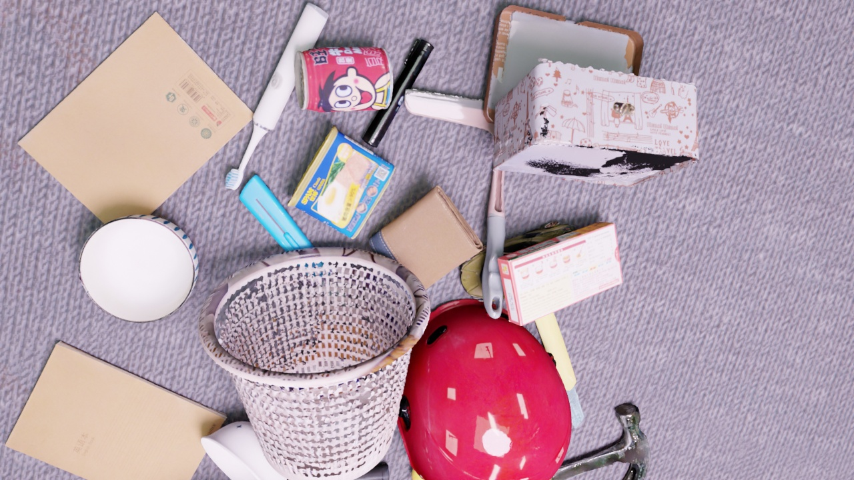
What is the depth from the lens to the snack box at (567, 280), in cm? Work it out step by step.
Edges: (503, 294), (619, 252)
True size across the view ≈ 14.1 cm
Size in the image = √((619 - 503)² + (294 - 252)²) = 123 px
Focal length ≈ 610 px
Depth = focal length × true size / size in the image = 610 × 14.1 / 123 = 69.9 cm
